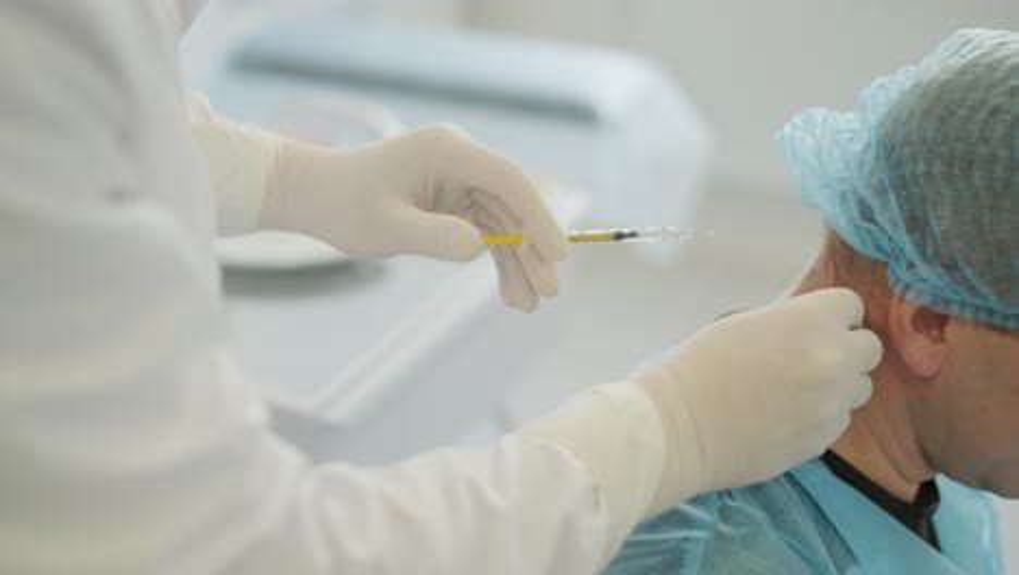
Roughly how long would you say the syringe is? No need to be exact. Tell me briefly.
Looks like 0.13 meters.
